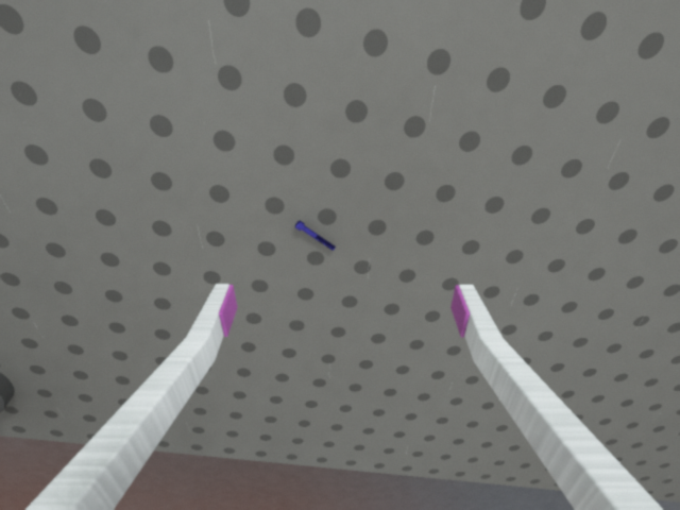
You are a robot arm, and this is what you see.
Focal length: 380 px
Query: Which way is the bolt at pixel (302, 227) from the gripper, left or right?
Result: left
Query: Which way is the point at (242, 380) from the gripper, left or right?
Result: left
Query: Which way is the point at (292, 128) from the gripper, left or right?
Result: left
Query: Which way is the point at (61, 225) from the gripper, left or right?
Result: left
Query: Going 90 millimeters along the direction the fingers point: short of the bolt at pixel (302, 227) still?
Result: yes
Query: How much does the wrist need to advance for the fingertips to be even with the point at (242, 380)? No need to be exact.
Result: 172 millimeters
Query: Where along the depth axis is the point at (61, 225), counting from the camera? No need to be exact.
Result: 315 millimeters
